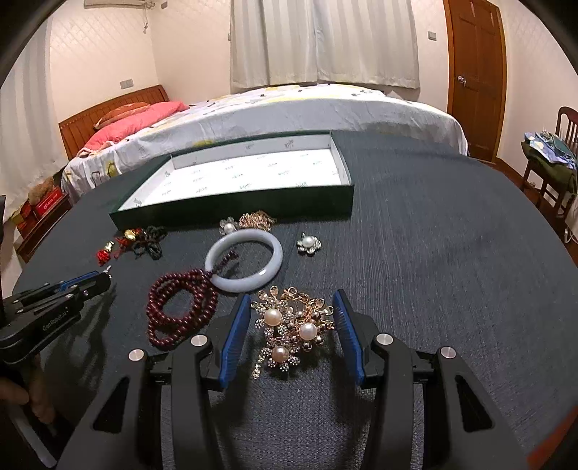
<question>Is pixel (322, 75) less than 100 in away from where the picture was taken? Answer in JSON.</question>
<answer>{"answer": true}</answer>
<question>What's the range from the camera to pixel (325, 255), in inches? A rough figure will do. Answer in JSON.</question>
<answer>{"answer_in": 7}</answer>
<question>When you look at this picture and think about how far things are from the camera, which would you say is nearer, pixel (353, 206) or pixel (356, 104)? Answer in JSON.</question>
<answer>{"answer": "pixel (353, 206)"}</answer>
<question>Under 6.8 in from the camera, pixel (326, 362)? Answer in JSON.</question>
<answer>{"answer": true}</answer>
<question>Does the gap between the lens and pixel (359, 240) exceed 20 in? Answer in JSON.</question>
<answer>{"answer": false}</answer>
